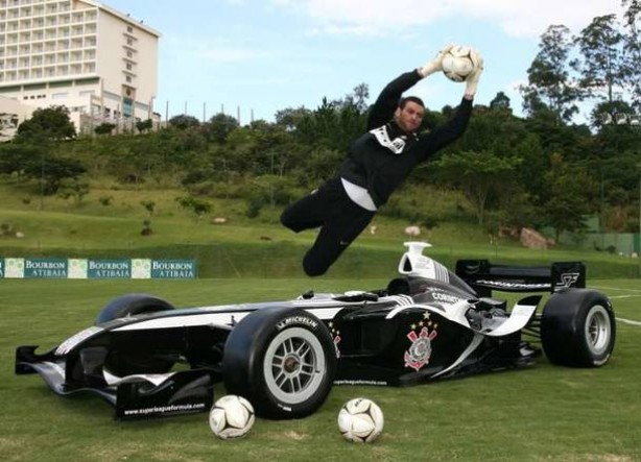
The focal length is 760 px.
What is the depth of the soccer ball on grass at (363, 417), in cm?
477.7
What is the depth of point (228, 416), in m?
4.852
